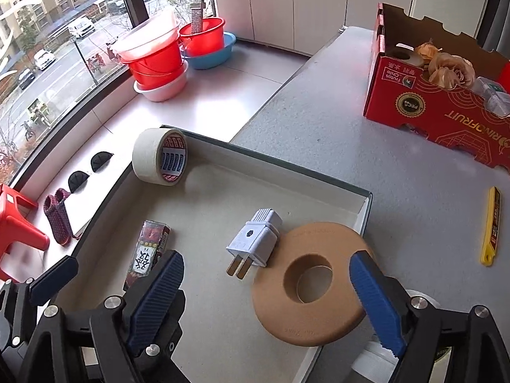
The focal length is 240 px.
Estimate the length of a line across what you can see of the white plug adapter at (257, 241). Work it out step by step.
Actual size: about 5.5 cm
Endpoints: (231, 275), (278, 215)
Size in pixels = sqrt((278 - 231)^2 + (275 - 215)^2) = 76 px
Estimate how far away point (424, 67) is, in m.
0.277
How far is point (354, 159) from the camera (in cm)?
23.2
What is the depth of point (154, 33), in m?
0.847
